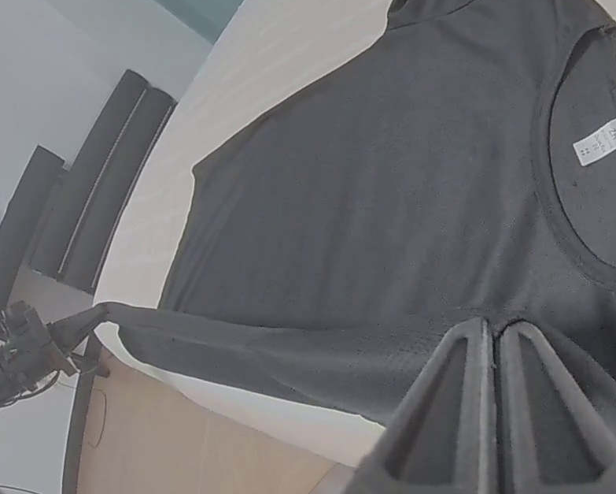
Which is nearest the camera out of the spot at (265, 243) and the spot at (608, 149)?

the spot at (608, 149)

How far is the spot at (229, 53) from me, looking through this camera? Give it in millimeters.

950 millimeters

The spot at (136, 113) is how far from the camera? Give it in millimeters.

2343 millimeters

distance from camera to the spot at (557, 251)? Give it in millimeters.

185 millimeters

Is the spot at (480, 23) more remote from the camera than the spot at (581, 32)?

yes

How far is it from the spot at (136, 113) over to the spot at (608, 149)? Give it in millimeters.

2548 millimeters

